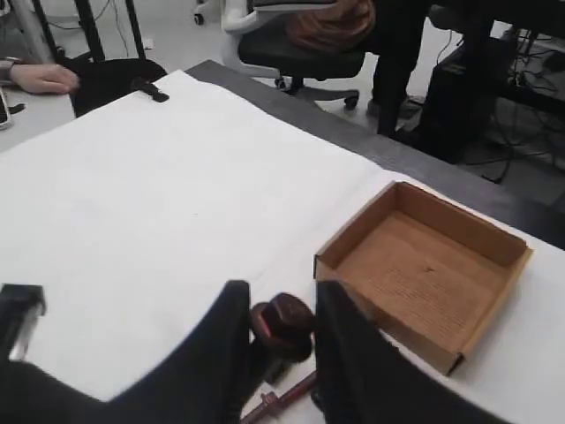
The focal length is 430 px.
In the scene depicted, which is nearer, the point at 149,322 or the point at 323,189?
the point at 149,322

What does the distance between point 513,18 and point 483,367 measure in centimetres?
102.0

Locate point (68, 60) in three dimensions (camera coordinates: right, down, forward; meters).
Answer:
(-1.072, -0.653, 2.177)

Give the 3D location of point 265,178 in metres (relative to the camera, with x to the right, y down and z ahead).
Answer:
(-0.024, -0.017, 0.557)

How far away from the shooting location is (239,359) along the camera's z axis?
0.095 m

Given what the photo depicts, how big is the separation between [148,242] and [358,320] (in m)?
0.417

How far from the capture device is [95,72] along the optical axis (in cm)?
102.8

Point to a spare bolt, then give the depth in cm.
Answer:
(278, 402), 34.5 cm

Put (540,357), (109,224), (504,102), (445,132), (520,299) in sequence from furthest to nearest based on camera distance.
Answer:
(504,102), (445,132), (109,224), (520,299), (540,357)

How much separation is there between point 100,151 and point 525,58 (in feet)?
7.785

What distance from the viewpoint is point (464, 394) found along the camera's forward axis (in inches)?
14.24

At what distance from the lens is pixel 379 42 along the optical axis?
1522 millimetres

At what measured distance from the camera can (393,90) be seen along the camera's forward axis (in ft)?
4.814

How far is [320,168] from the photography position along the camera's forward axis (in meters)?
0.575

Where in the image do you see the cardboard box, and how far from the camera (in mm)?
(433, 266), 456 mm

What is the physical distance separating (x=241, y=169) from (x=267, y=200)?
0.069 m

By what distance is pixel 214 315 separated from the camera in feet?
0.311

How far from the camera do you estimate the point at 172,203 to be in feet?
1.714

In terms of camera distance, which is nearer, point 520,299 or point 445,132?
point 520,299
